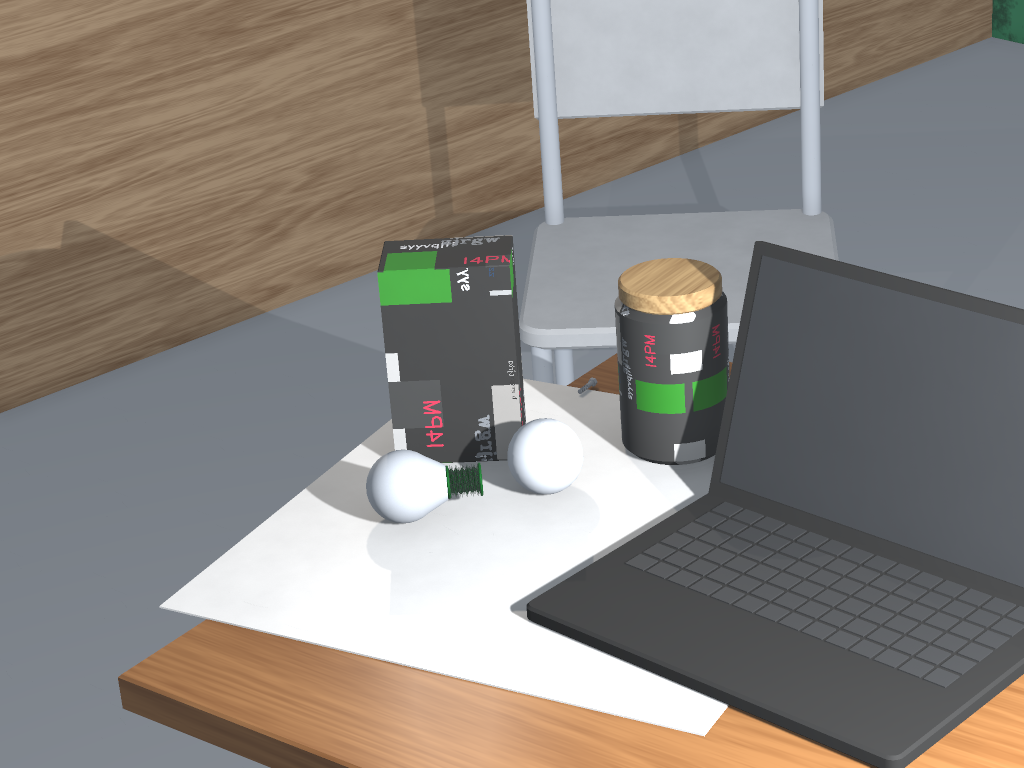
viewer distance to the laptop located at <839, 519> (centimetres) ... 168
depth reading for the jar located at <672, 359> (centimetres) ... 178
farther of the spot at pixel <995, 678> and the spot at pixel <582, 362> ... spot at pixel <582, 362>
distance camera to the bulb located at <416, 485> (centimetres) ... 174
